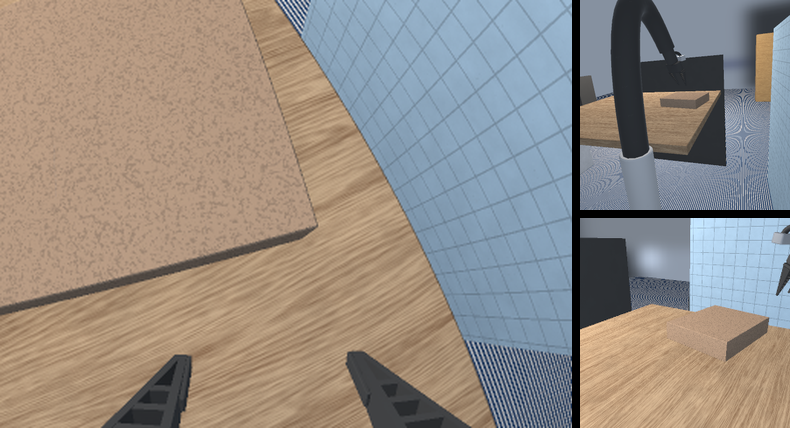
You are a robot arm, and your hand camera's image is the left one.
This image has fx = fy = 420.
Q: With depth held fixed, what translation aligns the gripper with the box located at x=93, y=142? Roughly is fine. Tell me briefly.
A: Approximately 81 millimeters to the left and 53 millimeters up.
Q: how far in front of the tool tip is the box located at x=93, y=142, along the approach
Roughly is fine. Tell me briefly.
A: About 111 millimeters, forward only.
